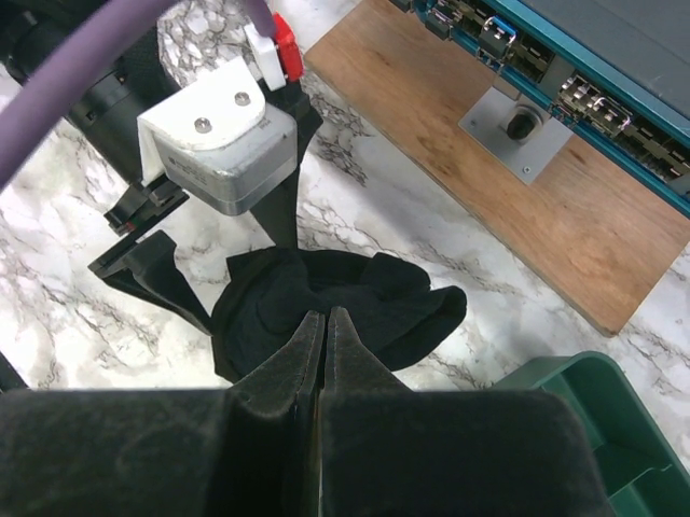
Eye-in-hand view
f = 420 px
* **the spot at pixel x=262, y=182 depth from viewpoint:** 165 millimetres
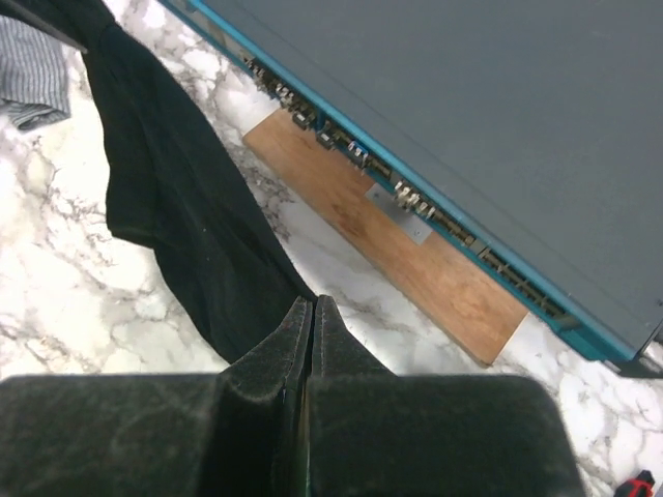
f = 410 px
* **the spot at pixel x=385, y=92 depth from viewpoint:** 259 millimetres
